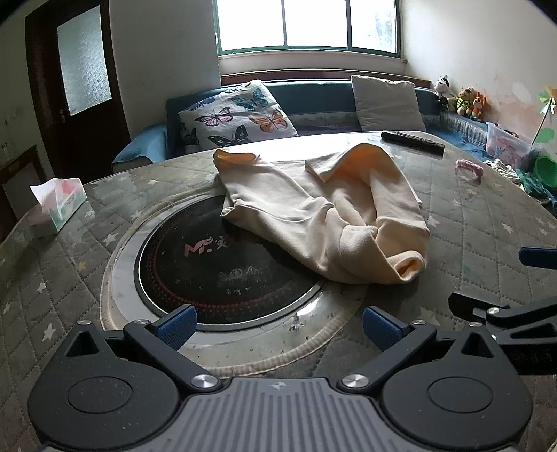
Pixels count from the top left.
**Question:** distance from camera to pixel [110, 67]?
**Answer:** 49.9 in

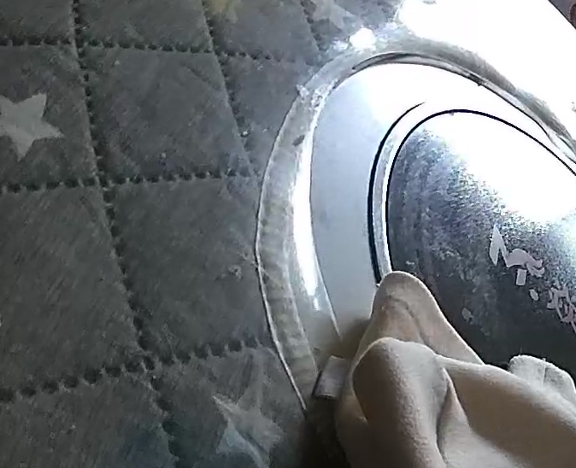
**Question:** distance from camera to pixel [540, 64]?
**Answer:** 16.5 in

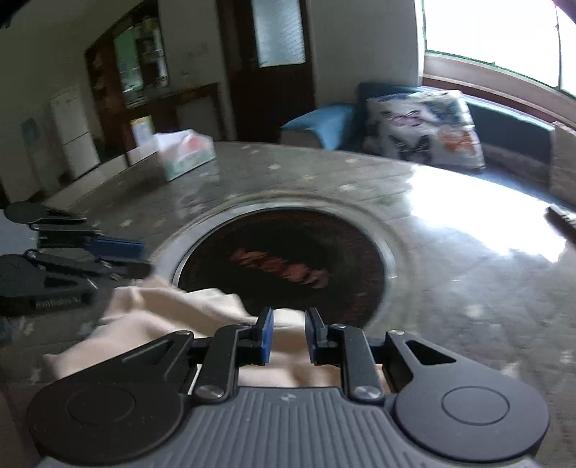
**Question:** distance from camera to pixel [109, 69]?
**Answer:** 110.2 in

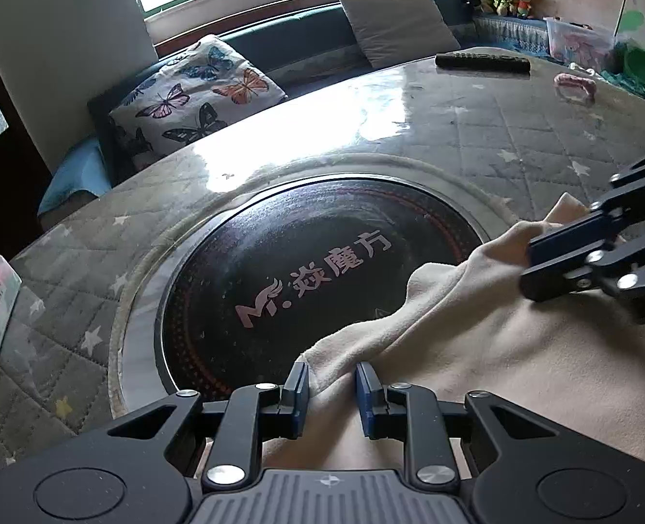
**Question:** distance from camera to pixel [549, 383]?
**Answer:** 5.0 in

